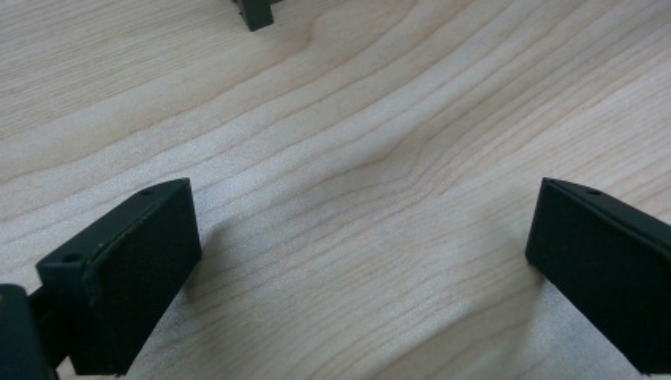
Input: Guess how far the surface at [565, 230] is from the lens. No need to be exact.
Output: 9 cm
Input: Of the surface at [625, 121] and the surface at [562, 192], which is a longer way from the camera?
Output: the surface at [625, 121]
Input: please estimate depth for the surface at [170, 92]
No need to be exact.
Output: 16 cm
Input: Is the surface at [220, 144] less than 8 cm away from where the picture was taken? Reply YES or NO.
Output: NO
